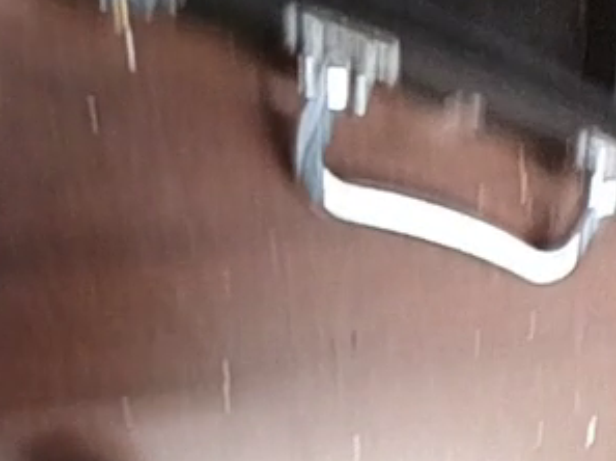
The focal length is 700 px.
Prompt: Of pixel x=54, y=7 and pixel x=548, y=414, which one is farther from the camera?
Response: Pixel x=548, y=414.

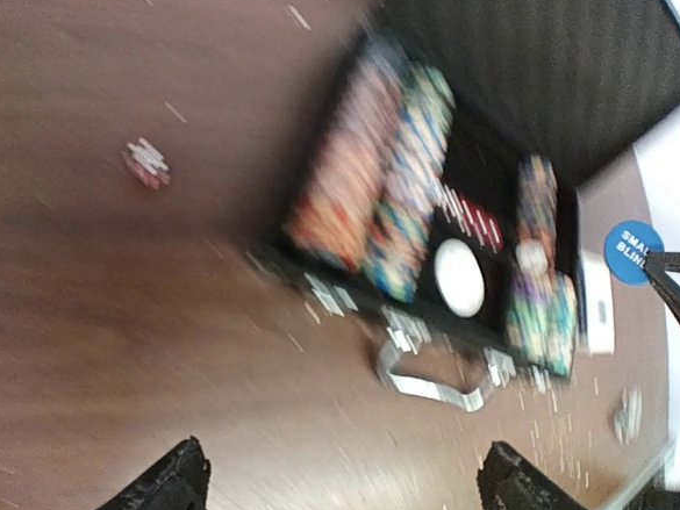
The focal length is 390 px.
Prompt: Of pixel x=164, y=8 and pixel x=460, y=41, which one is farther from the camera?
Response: Pixel x=460, y=41.

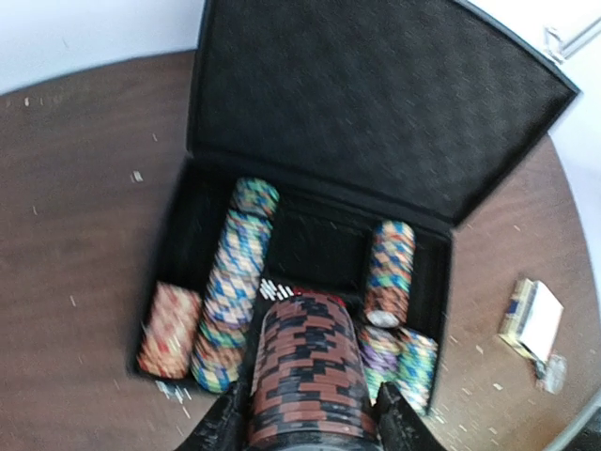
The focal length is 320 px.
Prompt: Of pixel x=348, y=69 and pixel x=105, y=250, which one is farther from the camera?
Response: Pixel x=105, y=250.

